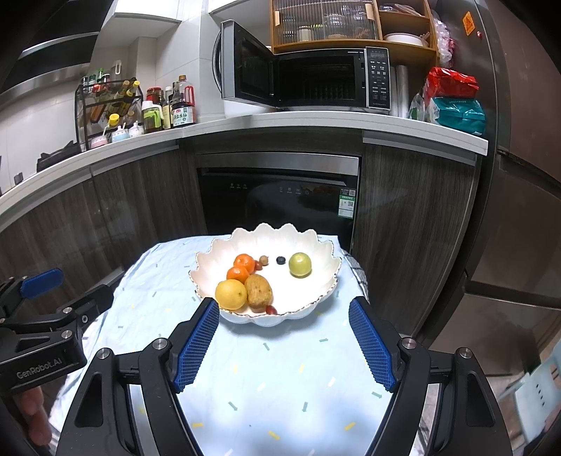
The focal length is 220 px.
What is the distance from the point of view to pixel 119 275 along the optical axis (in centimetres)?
56.8

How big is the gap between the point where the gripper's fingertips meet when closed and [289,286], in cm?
29.8

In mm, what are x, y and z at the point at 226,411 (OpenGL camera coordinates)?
(-75, -222, -211)

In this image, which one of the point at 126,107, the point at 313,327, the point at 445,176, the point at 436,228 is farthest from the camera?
the point at 126,107

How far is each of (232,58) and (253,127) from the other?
21.8cm

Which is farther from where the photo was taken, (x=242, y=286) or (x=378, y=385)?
(x=242, y=286)

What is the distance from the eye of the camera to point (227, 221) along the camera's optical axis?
81.4cm

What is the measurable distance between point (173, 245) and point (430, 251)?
75.0cm

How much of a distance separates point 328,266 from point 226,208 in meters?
0.506

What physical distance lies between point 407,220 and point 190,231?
806 mm

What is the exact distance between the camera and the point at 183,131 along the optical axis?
656 millimetres

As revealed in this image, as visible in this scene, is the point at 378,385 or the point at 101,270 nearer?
the point at 378,385

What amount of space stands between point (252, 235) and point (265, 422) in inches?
15.72

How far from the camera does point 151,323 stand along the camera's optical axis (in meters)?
0.335

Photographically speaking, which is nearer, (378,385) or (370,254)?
(378,385)

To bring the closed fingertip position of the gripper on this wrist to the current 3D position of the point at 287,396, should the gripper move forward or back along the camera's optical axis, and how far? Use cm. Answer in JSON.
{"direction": "forward", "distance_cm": 10.4}

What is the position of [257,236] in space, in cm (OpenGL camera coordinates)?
(-6.2, 1.2, -51.4)

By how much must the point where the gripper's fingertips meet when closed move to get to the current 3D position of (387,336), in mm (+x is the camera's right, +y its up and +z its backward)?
(42, -3, 53)

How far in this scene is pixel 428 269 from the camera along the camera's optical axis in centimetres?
54.8

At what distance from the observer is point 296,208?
2.156 feet

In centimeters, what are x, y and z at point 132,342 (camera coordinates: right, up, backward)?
(-27.3, -18.3, -28.7)

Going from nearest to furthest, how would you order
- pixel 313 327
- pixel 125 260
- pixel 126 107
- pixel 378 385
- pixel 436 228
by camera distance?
pixel 378 385, pixel 313 327, pixel 436 228, pixel 125 260, pixel 126 107

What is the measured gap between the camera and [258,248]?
1.666ft

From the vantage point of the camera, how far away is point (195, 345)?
0.257ft

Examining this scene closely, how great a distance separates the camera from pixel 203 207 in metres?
0.834

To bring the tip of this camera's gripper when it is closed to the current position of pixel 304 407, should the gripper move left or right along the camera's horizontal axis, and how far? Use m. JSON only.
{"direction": "right", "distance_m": 0.025}

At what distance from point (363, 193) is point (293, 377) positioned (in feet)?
1.548
